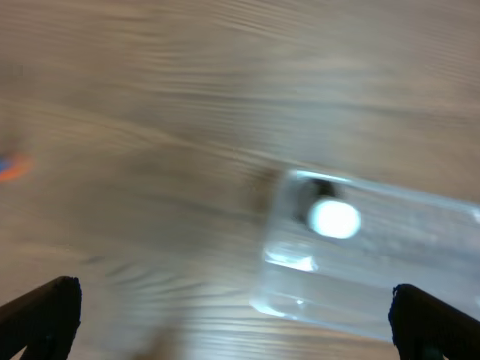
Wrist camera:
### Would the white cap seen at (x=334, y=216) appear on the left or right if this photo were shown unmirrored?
right

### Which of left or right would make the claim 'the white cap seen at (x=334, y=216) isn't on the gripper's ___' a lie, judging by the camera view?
right

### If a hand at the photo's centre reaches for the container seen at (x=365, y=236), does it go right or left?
right

